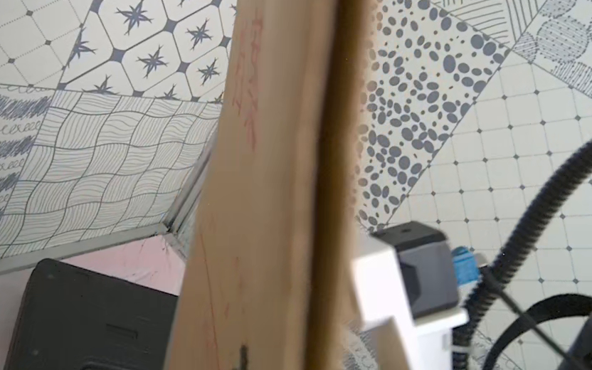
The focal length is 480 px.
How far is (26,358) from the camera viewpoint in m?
0.511

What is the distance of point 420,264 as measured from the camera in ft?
0.672

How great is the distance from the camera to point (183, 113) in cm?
80.7

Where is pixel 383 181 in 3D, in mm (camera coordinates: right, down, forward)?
(139, -11, 813)

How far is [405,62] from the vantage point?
77.9 cm

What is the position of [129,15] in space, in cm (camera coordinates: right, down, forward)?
(-21.6, -20.6, 58.1)

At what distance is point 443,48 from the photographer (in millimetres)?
748

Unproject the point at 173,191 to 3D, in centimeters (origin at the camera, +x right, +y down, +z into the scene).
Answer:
(-24.8, 0.7, 94.5)

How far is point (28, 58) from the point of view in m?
0.506

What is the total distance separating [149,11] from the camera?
603 millimetres

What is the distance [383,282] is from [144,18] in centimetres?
52.6

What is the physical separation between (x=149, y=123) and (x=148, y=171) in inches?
4.48

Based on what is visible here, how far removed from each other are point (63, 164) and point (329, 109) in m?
0.676

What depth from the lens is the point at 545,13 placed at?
68.0cm

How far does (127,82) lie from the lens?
0.650 meters

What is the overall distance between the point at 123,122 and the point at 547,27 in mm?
622

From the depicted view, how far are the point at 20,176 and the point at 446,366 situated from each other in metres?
0.585
